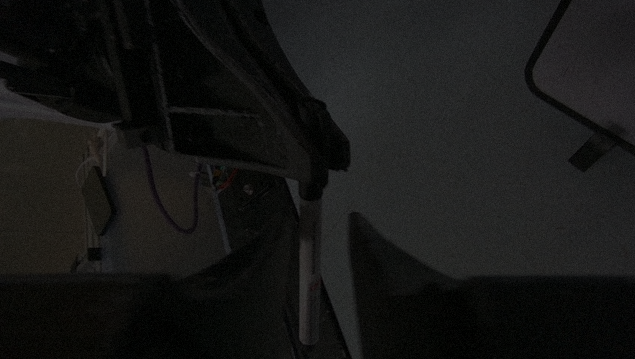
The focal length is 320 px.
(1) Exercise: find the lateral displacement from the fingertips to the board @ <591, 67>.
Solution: 6.9in right
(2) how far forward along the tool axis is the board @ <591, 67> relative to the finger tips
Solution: roughly 4.2in
